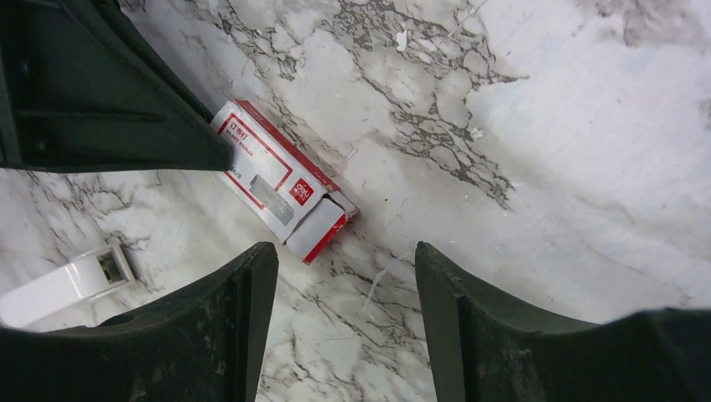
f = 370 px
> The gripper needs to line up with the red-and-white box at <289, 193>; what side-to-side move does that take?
left: 2.8 cm
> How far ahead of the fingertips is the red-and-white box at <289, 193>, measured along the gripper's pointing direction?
3.6 cm
